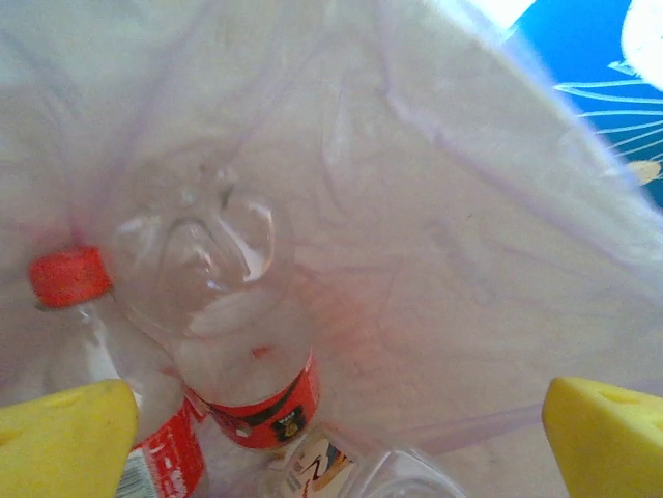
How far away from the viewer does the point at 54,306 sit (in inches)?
6.75

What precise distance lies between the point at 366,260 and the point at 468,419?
0.306ft

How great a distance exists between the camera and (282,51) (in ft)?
0.403

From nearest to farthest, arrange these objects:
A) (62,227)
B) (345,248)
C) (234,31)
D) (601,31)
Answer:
(234,31) < (62,227) < (345,248) < (601,31)

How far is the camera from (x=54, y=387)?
0.175 meters

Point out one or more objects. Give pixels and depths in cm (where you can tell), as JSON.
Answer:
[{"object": "red label", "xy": [259, 426], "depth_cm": 21.6}, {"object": "red-capped clear bottle", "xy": [67, 278]}]

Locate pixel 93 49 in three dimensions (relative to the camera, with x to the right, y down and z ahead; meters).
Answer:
(-0.065, -0.054, 0.110)

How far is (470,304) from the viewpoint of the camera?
0.177 metres

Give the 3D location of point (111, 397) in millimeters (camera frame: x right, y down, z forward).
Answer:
(-47, 32, 85)

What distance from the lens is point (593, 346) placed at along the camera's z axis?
0.143 metres

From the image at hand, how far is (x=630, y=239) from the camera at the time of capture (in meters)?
0.130

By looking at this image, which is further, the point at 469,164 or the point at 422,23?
the point at 469,164

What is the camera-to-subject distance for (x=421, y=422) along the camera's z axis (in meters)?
0.226

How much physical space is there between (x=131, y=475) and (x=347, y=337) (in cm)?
13.1

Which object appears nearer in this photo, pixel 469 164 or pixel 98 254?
pixel 469 164

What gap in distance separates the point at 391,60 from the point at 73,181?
4.67 inches

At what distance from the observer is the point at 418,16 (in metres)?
0.117

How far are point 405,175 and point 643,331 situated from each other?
9.5 cm
